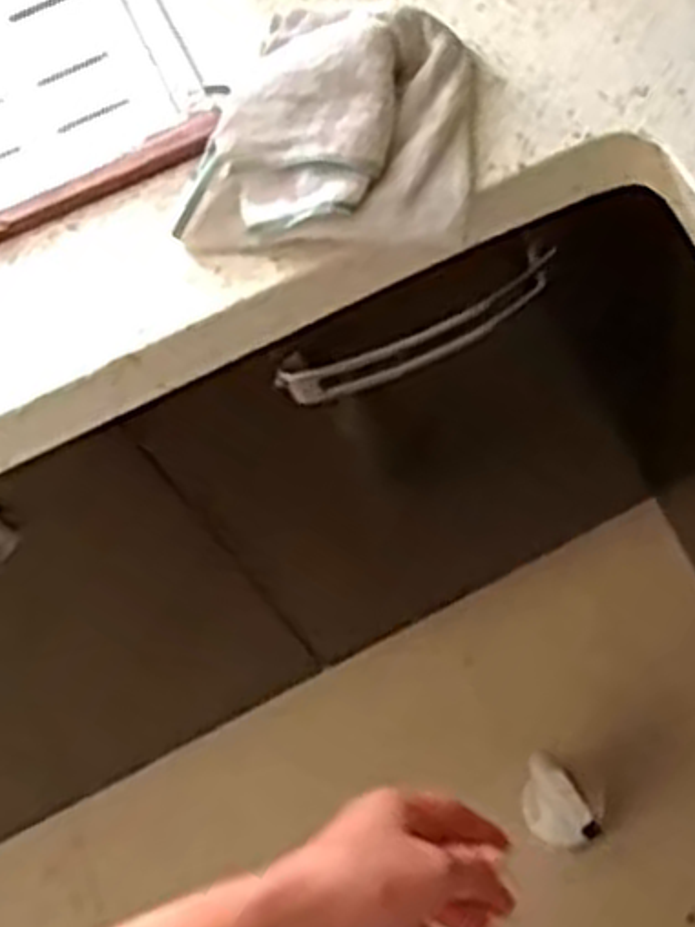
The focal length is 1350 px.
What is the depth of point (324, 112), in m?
0.703
